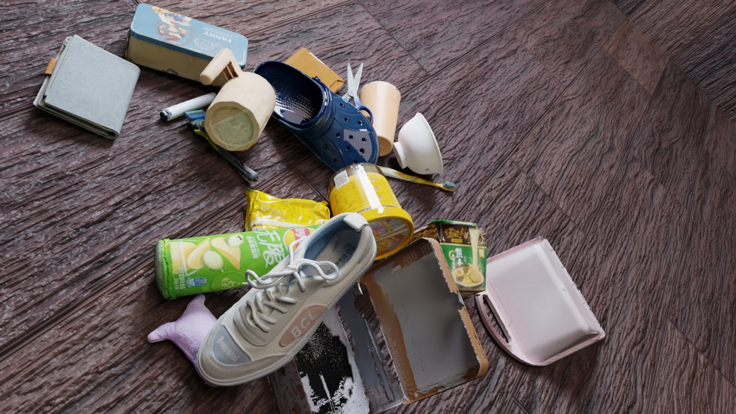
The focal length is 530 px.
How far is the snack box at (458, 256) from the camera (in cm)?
82.8
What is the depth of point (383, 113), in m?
0.919
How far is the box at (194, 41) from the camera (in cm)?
81.4
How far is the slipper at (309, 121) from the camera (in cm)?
84.5
